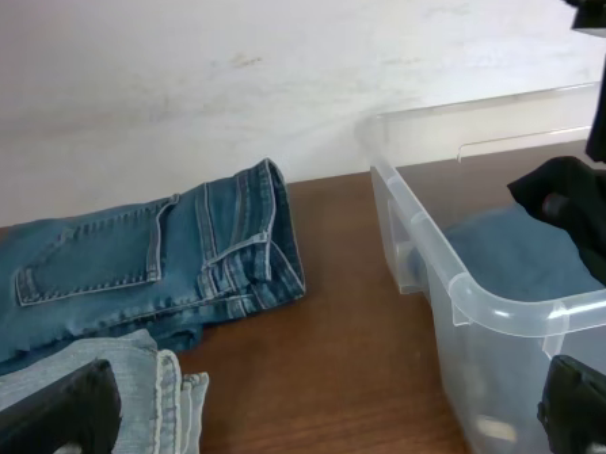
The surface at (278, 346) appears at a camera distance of 352 millimetres.
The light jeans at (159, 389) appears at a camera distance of 255 millimetres.
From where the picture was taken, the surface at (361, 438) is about 270 millimetres away.
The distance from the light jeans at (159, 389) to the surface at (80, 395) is 185 millimetres.
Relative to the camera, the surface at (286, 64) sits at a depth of 567 millimetres.
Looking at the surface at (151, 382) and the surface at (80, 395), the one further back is the surface at (151, 382).
